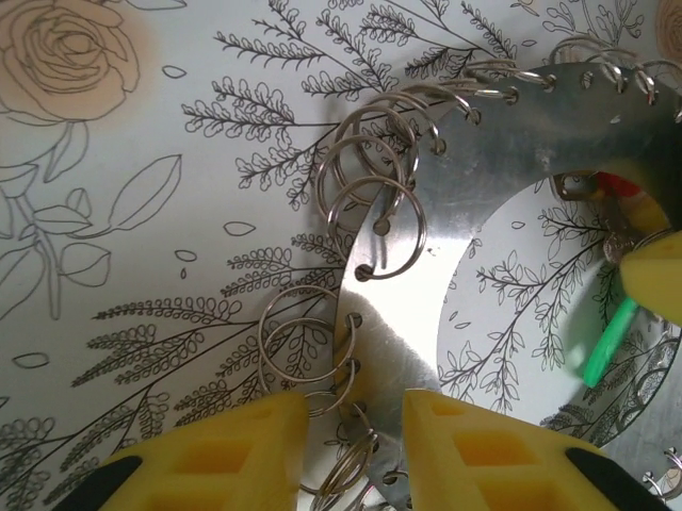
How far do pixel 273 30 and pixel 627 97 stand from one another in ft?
0.35

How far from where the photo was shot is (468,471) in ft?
0.19

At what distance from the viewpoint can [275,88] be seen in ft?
0.33

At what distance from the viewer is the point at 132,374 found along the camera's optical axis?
3.41 inches

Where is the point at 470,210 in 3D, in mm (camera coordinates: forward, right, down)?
(117, 36, -13)

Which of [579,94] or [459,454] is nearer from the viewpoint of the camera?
[459,454]

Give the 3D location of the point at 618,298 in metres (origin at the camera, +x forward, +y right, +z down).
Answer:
(0.151, 0.101, 0.016)

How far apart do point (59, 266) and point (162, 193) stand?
0.081 feet

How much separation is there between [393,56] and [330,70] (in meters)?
0.02

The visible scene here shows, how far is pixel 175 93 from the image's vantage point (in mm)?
91

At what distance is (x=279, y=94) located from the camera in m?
0.10

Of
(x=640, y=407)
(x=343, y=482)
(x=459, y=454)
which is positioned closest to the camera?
(x=459, y=454)

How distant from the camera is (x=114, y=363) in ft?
0.28

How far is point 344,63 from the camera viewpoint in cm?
10.8

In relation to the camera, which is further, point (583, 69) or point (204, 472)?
point (583, 69)

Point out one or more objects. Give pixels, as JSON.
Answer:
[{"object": "keyring", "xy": [512, 138]}]

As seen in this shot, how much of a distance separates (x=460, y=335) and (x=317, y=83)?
3.16 inches

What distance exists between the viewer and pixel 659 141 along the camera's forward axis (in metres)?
0.13
